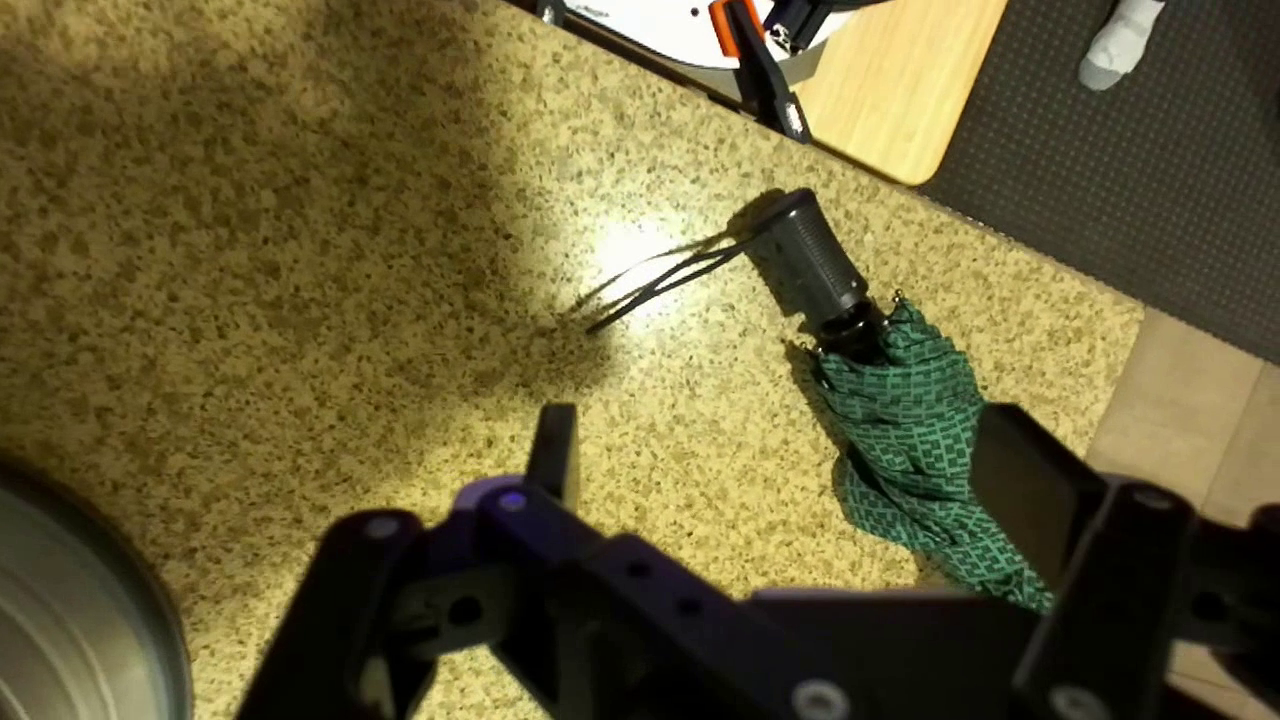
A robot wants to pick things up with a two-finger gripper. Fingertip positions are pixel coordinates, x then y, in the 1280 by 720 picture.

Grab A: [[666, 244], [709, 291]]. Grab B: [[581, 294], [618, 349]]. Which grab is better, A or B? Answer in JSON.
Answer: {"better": "A", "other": "off_balance"}

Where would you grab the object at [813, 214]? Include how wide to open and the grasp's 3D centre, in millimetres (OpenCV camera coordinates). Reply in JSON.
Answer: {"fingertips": [[677, 233], [710, 289]], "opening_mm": 32, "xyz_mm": [24, -48, 353]}

